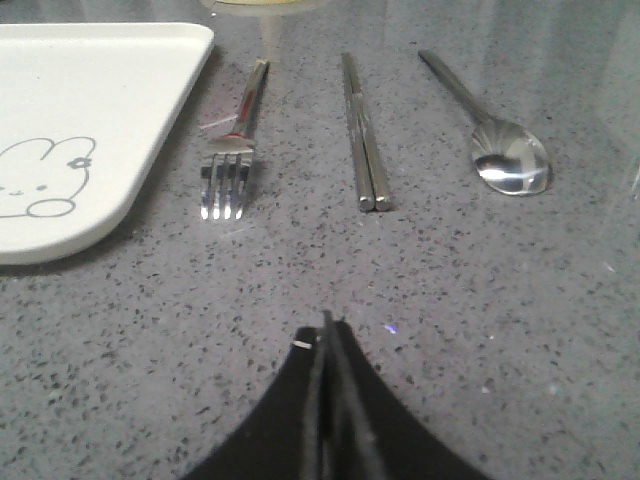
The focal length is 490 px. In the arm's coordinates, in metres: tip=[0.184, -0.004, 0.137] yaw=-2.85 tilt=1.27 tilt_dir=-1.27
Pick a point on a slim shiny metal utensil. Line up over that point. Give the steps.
Slim shiny metal utensil: pixel (372, 185)
Where the gripper would land: (335, 436)
Offset right in the picture: about 0.022 m
Offset up in the picture: about 0.118 m
Picture right, in the arm's axes = (cos(yaw), sin(yaw)) = (cos(-2.85), sin(-2.85)) = (-0.958, -0.287)
Picture up, in the arm's axes = (-sin(yaw), cos(yaw)) = (0.287, -0.958)
Move = offset right * picture right + offset up * picture up = 0.022 * (-0.958, -0.287) + 0.118 * (0.287, -0.958) = (0.013, -0.119) m
New position = tip + move = (0.184, -0.004) + (0.013, -0.119) = (0.197, -0.123) m
Distance to move = sqrt(0.013^2 + (-0.119)^2) = 0.120 m
Lined up before the move (within 0.02 m)? 0.120 >= 0.02, so no
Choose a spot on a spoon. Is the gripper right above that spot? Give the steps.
Spoon: pixel (510, 159)
Where the gripper would land: (335, 436)
Offset right in the picture: about 0.090 m
Offset up in the picture: about 0.135 m
Picture right, in the arm's axes = (cos(yaw), sin(yaw)) = (cos(-2.85), sin(-2.85)) = (-0.958, -0.287)
Picture up, in the arm's axes = (-sin(yaw), cos(yaw)) = (0.287, -0.958)
Move = offset right * picture right + offset up * picture up = 0.090 * (-0.958, -0.287) + 0.135 * (0.287, -0.958) = (-0.047, -0.155) m
New position = tip + move = (0.184, -0.004) + (-0.047, -0.155) = (0.137, -0.159) m
Distance to move = sqrt((-0.047)^2 + (-0.155)^2) = 0.162 m
Lined up (within 0.02 m)? 0.162 >= 0.02, so no
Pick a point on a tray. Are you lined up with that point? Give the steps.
Tray: pixel (94, 92)
Where the gripper would land: (335, 436)
Offset right in the picture: about -0.143 m
Offset up in the picture: about 0.229 m
Picture right, in the arm's axes = (cos(yaw), sin(yaw)) = (cos(-2.85), sin(-2.85)) = (-0.958, -0.287)
Picture up, in the arm's axes = (-sin(yaw), cos(yaw)) = (0.287, -0.958)
Move = offset right * picture right + offset up * picture up = -0.143 * (-0.958, -0.287) + 0.229 * (0.287, -0.958) = (0.203, -0.178) m
New position = tip + move = (0.184, -0.004) + (0.203, -0.178) = (0.387, -0.182) m
Distance to move = sqrt(0.203^2 + (-0.178)^2) = 0.270 m
Lined up (within 0.02 m)? 0.270 >= 0.02, so no
